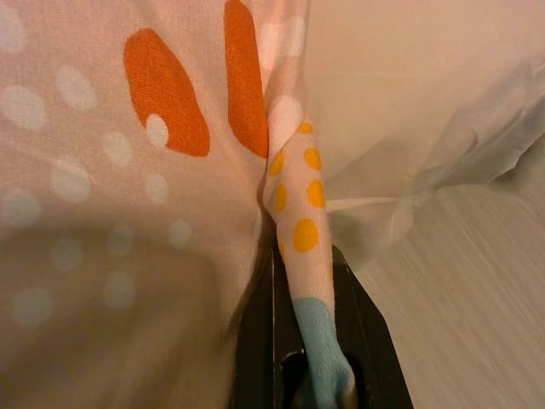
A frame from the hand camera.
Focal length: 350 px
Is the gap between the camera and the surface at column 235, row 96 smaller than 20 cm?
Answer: yes
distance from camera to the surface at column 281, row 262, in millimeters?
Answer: about 76 mm
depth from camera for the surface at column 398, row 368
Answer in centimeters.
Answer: about 6.3 cm
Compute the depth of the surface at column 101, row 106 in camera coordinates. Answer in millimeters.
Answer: about 64 mm
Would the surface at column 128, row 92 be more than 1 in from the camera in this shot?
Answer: yes
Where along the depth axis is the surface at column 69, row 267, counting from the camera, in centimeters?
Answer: about 6.3 cm
